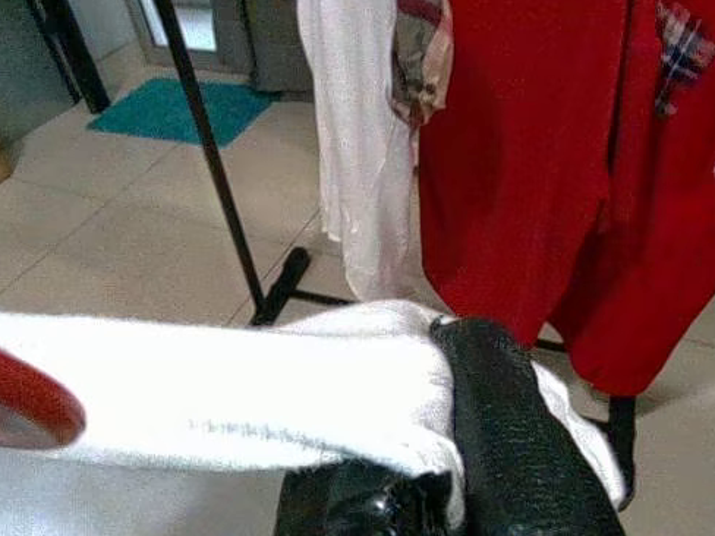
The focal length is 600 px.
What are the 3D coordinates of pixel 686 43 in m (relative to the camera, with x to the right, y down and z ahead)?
(0.279, -0.190, 0.491)

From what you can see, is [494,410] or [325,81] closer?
[494,410]

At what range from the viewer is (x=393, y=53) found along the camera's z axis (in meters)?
0.556

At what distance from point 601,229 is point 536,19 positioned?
0.264 m

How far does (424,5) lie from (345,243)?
0.376 meters

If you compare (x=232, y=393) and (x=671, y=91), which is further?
(x=671, y=91)

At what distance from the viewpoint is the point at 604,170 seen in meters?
0.572

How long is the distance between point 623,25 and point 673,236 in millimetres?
235

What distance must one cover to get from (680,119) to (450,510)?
1.869 ft

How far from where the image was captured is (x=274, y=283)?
1.255 metres

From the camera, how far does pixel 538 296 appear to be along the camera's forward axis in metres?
0.700

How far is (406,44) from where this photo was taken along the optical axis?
0.554m

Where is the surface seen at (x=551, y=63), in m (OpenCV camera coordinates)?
(0.167, -0.175, 0.501)

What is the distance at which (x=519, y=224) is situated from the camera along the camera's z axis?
640 millimetres

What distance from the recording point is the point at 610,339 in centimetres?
77.0

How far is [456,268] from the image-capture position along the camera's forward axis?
84.4cm

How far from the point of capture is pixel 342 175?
0.758 m

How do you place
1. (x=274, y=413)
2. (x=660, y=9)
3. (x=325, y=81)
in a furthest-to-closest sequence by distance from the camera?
(x=325, y=81) > (x=660, y=9) > (x=274, y=413)

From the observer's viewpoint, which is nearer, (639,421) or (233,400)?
(233,400)

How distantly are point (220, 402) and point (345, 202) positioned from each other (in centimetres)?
73.6

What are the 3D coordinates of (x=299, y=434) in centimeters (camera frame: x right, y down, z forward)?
(-0.6, 1.7, 6.1)

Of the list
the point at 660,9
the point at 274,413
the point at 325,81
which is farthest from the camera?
the point at 325,81

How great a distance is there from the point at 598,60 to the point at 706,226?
9.08 inches
